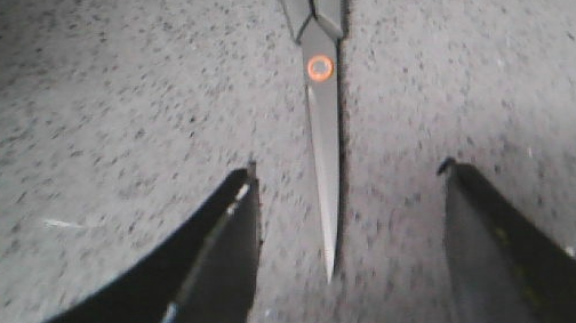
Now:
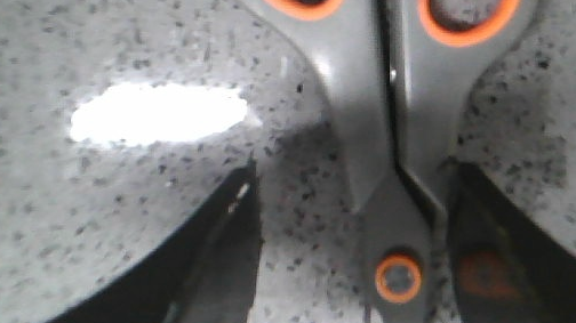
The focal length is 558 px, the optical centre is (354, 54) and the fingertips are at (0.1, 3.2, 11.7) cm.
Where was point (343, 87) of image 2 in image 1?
out of view
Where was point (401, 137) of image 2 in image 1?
[315, 1]
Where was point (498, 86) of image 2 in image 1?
out of view
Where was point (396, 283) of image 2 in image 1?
[319, 70]
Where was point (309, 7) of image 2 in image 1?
out of view
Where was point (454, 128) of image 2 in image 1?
out of view
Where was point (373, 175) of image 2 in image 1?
[302, 15]
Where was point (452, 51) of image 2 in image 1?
out of view
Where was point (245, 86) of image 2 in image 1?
out of view
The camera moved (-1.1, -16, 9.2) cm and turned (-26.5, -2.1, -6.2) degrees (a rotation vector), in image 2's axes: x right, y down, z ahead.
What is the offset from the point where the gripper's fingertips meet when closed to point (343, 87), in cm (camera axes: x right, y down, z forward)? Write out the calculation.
Same point in image 1: out of view, so can't triangulate
Estimated depth: about 13.0 cm
Right of the camera = (x - centre x) * depth / focal length = (343 - 354) * 13.0 / 558 = -0.3 cm
Down from the camera = (y - centre y) * depth / focal length = (87 - 54) * 13.0 / 558 = 0.8 cm
Offset = (right, down, depth) - fingertips = (-0.3, 0.8, 13.0) - (0.1, 3.2, 11.7) = (-0.4, -2.4, 1.3) cm
Between the fingers? no
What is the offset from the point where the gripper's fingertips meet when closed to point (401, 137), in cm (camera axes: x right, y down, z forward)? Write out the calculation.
Same point in image 1: (315, 1)
Lens distortion: small
With the camera's turn undone = (315, 1) rotated by (26.5, 2.1, 6.2) degrees = (354, -297)
Shift in y = -297 - 137 = -434 px
Pixels from centre = -297 - 54 = -351 px
Depth = (focal length * move down - pixels from centre * move ahead) / shift = (558 * (-16) - (-351) * 9.2) / (-434) = (-8928 - (-3229.2)) / (-434) = -5698.8 / (-434) = 13.1 cm
Right of the camera = (x - centre x) * depth / focal length = (401 - 354) * 13.1 / 558 = 1.1 cm
Down from the camera = (y - centre y) * depth / focal length = (137 - 54) * 13.1 / 558 = 1.9 cm
Offset = (right, down, depth) - fingertips = (1.1, 1.9, 13.1) - (0.1, 3.2, 11.7) = (1.0, -1.3, 1.4) cm
Between the fingers? no
